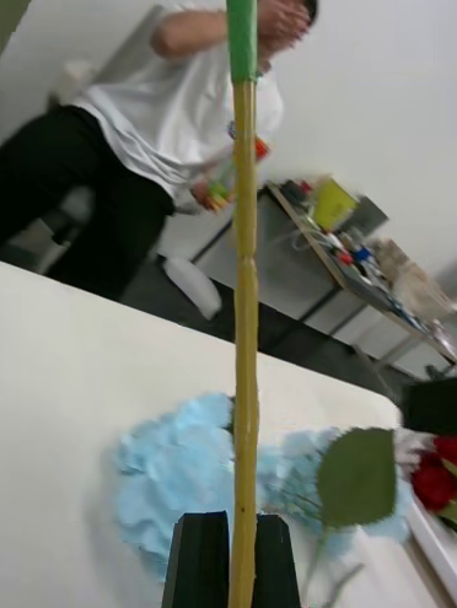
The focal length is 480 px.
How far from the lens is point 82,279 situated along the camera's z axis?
129.9 cm

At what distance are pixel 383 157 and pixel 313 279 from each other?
2.909 feet

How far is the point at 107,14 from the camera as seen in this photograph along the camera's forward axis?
169.5cm

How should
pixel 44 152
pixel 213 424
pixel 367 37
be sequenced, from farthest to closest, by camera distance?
pixel 367 37 → pixel 44 152 → pixel 213 424

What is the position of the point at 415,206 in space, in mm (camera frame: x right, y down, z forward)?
(1158, -602, 2940)

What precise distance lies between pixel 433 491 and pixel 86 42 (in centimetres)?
180.2

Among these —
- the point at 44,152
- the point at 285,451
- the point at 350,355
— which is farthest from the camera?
the point at 350,355

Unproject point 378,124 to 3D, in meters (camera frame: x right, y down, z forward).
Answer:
(0.768, -0.918, 2.414)

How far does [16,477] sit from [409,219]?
303.4cm

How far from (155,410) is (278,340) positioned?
168.3cm

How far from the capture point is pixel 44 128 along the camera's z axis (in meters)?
1.207

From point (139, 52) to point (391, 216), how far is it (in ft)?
6.606

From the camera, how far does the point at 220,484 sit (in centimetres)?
35.4

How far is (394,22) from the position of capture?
2.060m

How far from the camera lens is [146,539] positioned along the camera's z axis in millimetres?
350

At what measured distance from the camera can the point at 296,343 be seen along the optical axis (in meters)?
3.180

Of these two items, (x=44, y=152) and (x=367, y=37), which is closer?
(x=44, y=152)

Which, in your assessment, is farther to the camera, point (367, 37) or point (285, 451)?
point (367, 37)

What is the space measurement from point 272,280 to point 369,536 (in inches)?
95.40

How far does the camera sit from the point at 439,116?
98.62 inches

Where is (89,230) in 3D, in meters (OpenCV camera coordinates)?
(-0.382, -0.203, 1.319)

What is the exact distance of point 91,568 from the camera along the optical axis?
0.325 metres
